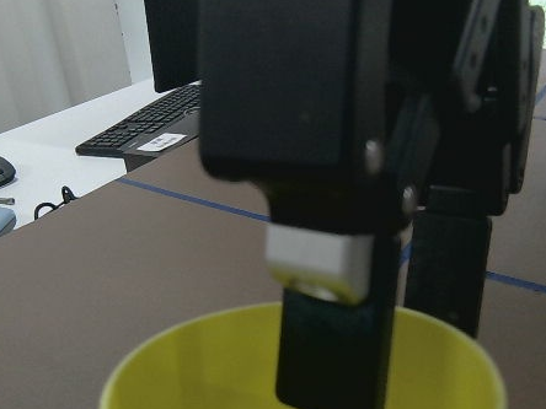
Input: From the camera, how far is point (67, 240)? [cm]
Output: 60.5 centimeters
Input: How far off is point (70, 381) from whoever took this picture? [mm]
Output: 411 millimeters
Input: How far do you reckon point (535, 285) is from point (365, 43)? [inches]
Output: 16.4 inches
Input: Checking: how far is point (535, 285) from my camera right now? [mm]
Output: 464 millimeters
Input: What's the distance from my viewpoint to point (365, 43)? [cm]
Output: 10.7 centimeters
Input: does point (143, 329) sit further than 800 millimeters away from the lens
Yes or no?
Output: No
